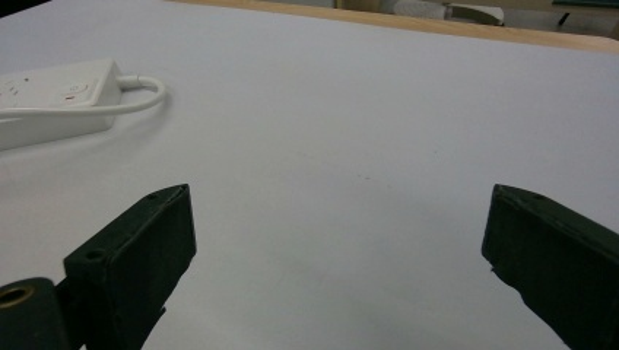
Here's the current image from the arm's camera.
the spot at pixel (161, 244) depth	7.4 cm
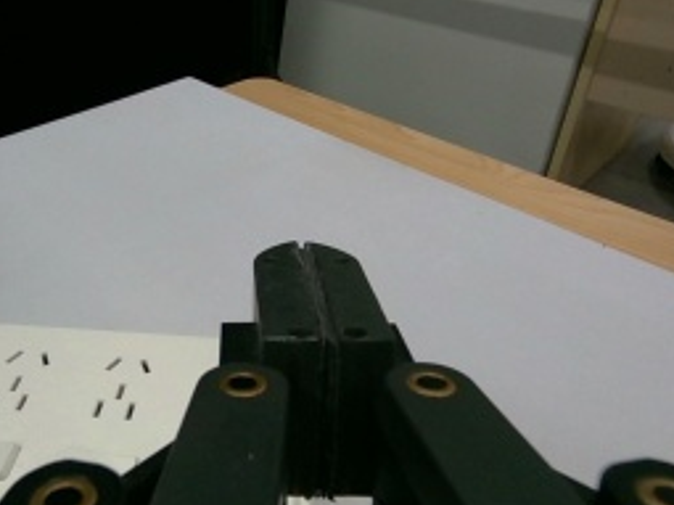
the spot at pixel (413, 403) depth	6.7 cm
